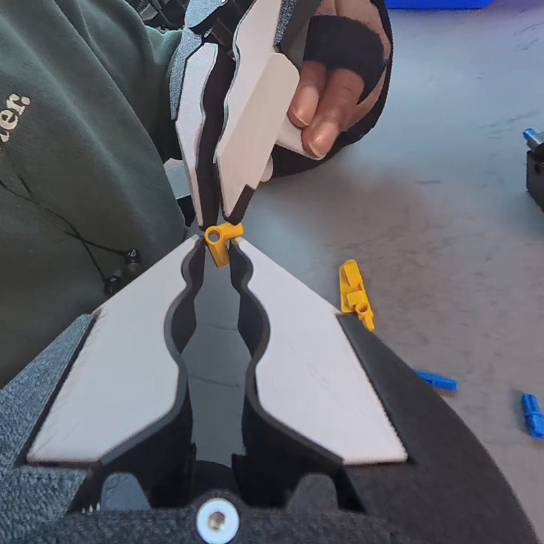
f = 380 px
The depth of the surface at (347, 246) is 9.9 inches.
Between the surface at (251, 516) and the surface at (420, 57), the one that comes first in depth is the surface at (251, 516).
Depth comparison of the surface at (350, 169) and the surface at (254, 110): the farther is the surface at (350, 169).
The z-distance from the camera to the surface at (88, 286) is 9.4 inches.
Judging by eye, the surface at (348, 249) is 9.8 inches from the camera.
From the surface at (420, 57) to the surface at (254, 110) it is 11.3 inches.
